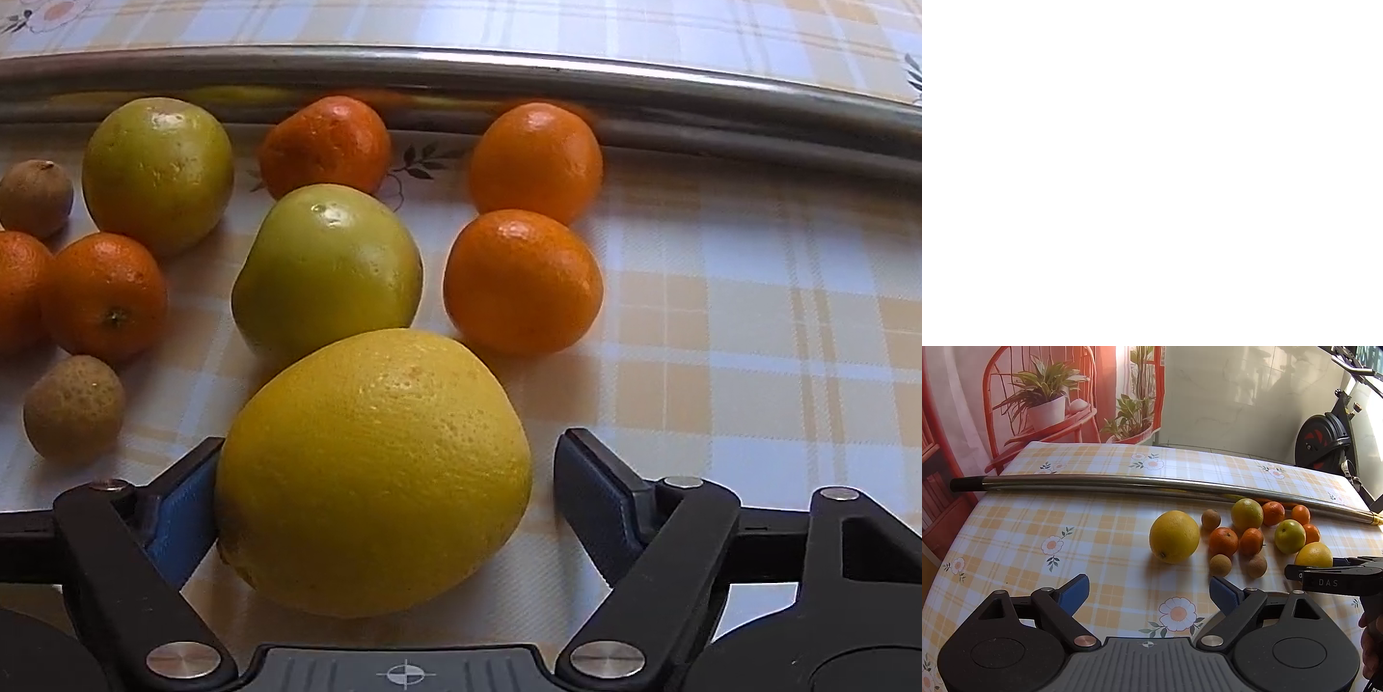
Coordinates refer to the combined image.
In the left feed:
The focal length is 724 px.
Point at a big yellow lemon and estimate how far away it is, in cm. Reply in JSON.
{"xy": [372, 470], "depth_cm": 11.9}
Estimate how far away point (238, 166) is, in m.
0.240
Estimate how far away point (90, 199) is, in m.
0.198
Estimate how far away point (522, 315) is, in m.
0.168
